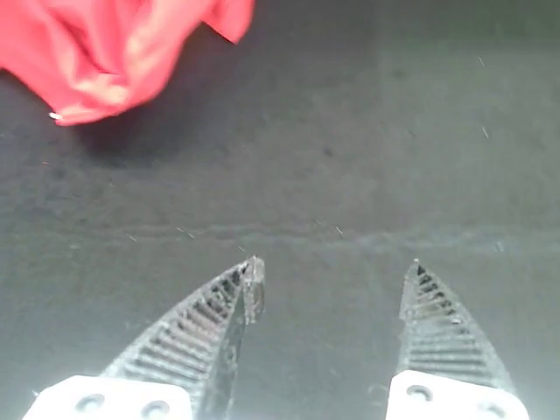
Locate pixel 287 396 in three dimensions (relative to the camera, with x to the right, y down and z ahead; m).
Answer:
(0.008, 0.127, 0.264)

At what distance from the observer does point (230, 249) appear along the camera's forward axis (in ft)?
0.903

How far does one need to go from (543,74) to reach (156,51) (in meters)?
0.274

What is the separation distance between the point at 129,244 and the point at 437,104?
239mm

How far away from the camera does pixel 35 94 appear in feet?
0.953

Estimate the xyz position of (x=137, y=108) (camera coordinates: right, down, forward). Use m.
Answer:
(-0.100, -0.069, 0.288)

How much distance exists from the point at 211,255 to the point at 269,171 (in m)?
0.072

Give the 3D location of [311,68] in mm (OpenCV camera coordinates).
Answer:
(26, -99, 290)

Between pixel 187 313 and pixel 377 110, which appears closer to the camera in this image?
pixel 187 313

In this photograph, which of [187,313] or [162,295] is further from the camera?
[162,295]

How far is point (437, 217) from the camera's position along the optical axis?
0.277 metres

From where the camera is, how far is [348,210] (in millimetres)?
278

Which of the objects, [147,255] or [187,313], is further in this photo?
[147,255]

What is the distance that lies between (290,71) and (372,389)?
0.228 meters

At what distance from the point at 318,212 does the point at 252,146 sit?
67 millimetres

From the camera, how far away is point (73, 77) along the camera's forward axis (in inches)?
10.26

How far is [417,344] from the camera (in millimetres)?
92

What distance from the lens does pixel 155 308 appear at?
0.271m

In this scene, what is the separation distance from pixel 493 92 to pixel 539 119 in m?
0.038

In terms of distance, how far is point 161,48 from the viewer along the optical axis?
0.848 feet

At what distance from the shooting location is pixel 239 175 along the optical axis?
28.1cm
